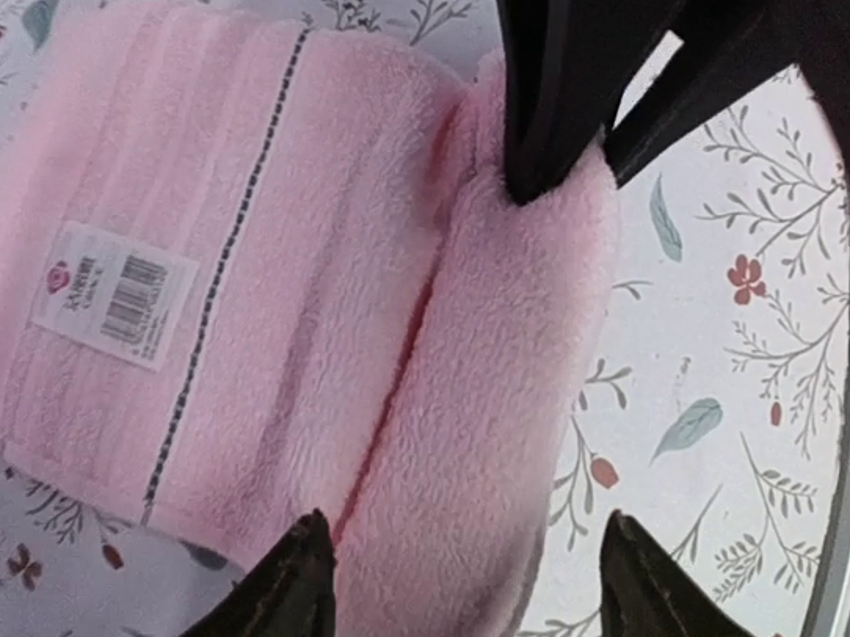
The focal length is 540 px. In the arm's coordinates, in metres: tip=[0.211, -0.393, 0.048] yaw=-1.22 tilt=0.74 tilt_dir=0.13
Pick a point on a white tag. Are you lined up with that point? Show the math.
White tag: pixel (113, 294)
Spot straight below the gripper: (459, 530)
Error right in the picture ~ -0.092 m
Error up in the picture ~ 0.053 m
Picture right, in the arm's axes = (cos(yaw), sin(yaw)) = (cos(-1.22), sin(-1.22)) = (0.344, -0.939)
Picture up, in the arm's axes = (-sin(yaw), cos(yaw)) = (0.939, 0.344)
Move = error right * picture right + error up * picture up = -0.092 * (0.344, -0.939) + 0.053 * (0.939, 0.344) = (0.018, 0.105) m
Goal = tip + move = (0.211, -0.393) + (0.018, 0.105) = (0.229, -0.288) m
Distance to move = sqrt(0.018**2 + 0.105**2) = 0.107 m
Lined up (within 0.02 m)? 0.107 >= 0.02, so no
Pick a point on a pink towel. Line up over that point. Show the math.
Pink towel: pixel (267, 300)
Spot straight below the gripper: (459, 530)
Error right in the picture ~ -0.047 m
Error up in the picture ~ 0.053 m
Picture right, in the arm's axes = (cos(yaw), sin(yaw)) = (cos(-1.22), sin(-1.22)) = (0.344, -0.939)
Picture up, in the arm's axes = (-sin(yaw), cos(yaw)) = (0.939, 0.344)
Move = error right * picture right + error up * picture up = -0.047 * (0.344, -0.939) + 0.053 * (0.939, 0.344) = (0.034, 0.062) m
Goal = tip + move = (0.211, -0.393) + (0.034, 0.062) = (0.245, -0.331) m
Distance to move = sqrt(0.034**2 + 0.062**2) = 0.071 m
Lined up to begin with (within 0.02 m)? 0.071 >= 0.02, so no
